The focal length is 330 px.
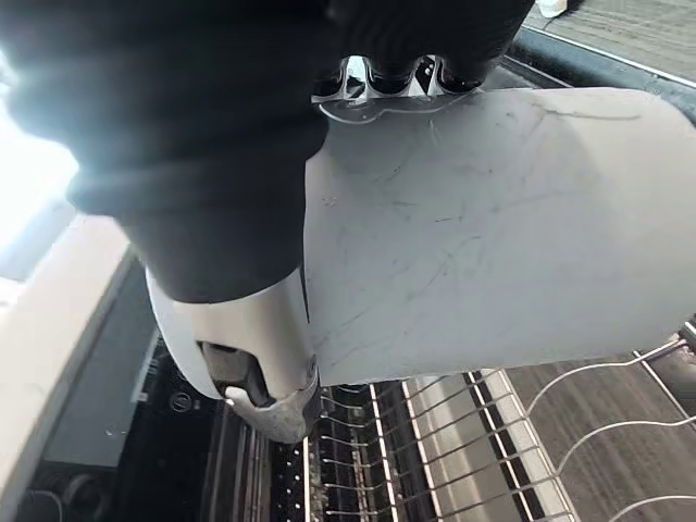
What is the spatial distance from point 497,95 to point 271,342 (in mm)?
91

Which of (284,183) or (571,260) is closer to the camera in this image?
(284,183)

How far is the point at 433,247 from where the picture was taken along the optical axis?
0.08 m

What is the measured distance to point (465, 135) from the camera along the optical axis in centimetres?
8.8

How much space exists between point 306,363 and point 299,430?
2.1cm

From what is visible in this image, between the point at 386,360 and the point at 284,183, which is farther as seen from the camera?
the point at 386,360

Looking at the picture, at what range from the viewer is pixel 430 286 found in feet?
0.28

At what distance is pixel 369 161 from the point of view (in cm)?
8.4

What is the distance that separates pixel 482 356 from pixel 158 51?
10.0cm

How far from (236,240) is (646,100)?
123mm

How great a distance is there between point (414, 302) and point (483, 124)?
0.05 metres

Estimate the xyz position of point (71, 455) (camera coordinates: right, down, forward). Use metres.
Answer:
(-0.132, 0.089, 0.160)

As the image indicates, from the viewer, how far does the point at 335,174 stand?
8.3 centimetres

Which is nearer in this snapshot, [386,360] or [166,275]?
[166,275]

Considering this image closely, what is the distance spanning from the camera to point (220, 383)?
0.256ft

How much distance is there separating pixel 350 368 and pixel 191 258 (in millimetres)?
51

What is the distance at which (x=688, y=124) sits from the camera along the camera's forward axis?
0.306ft

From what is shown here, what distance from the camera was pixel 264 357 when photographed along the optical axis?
75 millimetres

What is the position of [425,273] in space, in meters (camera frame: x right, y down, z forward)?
(0.022, 0.000, 0.084)

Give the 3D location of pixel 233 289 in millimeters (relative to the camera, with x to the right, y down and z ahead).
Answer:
(-22, 3, 68)

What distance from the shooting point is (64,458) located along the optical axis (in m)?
0.16
